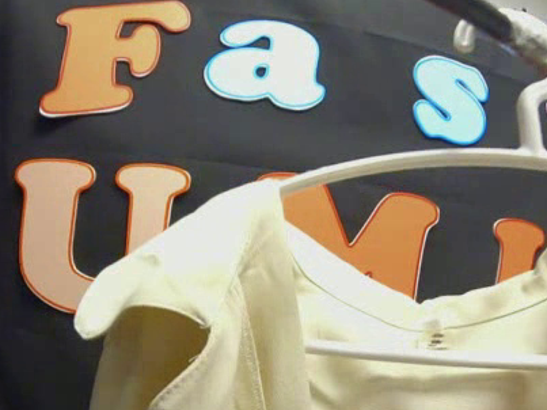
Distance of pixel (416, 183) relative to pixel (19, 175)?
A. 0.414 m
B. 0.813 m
B. 0.813 m
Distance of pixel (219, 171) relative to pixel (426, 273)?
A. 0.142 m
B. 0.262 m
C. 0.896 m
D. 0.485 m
D. 0.485 m
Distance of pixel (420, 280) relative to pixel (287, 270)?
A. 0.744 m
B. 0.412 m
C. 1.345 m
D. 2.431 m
A. 0.744 m
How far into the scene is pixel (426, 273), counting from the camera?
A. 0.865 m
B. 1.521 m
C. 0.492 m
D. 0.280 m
A. 0.865 m
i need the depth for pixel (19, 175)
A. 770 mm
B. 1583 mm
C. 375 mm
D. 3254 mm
A. 770 mm
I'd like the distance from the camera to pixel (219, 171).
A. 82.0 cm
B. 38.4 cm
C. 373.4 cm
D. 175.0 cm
A. 82.0 cm
